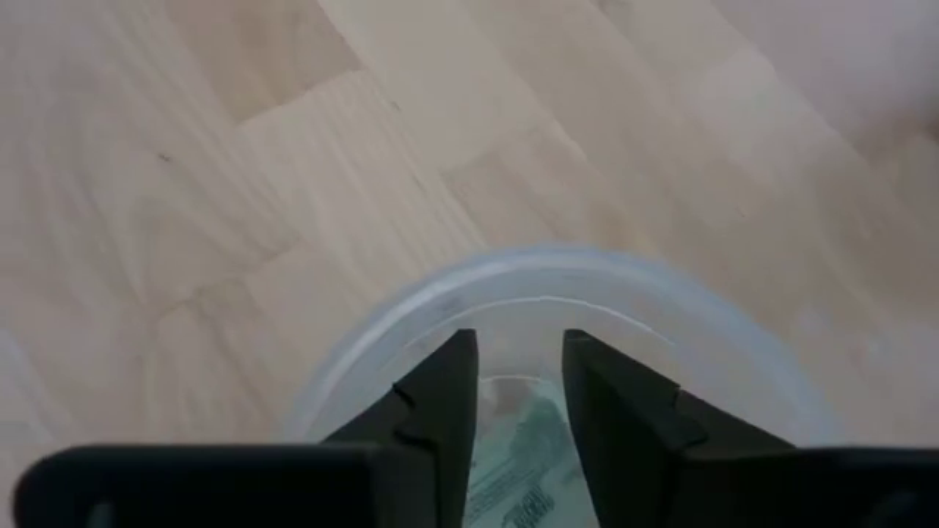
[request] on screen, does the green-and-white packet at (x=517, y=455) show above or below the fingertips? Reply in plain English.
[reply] The green-and-white packet at (x=517, y=455) appears below the fingertips in the shot.
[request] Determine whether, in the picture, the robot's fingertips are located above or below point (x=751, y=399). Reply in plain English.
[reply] In the picture, the robot's fingertips are above point (x=751, y=399).
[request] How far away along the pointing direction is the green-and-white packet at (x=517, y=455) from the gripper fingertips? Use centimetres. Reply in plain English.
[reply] 1.0 cm in the pointing direction.
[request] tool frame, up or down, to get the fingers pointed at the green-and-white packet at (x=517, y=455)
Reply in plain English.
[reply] Move the gripper down.
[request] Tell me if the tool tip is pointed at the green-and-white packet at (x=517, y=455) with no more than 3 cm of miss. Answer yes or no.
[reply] No.
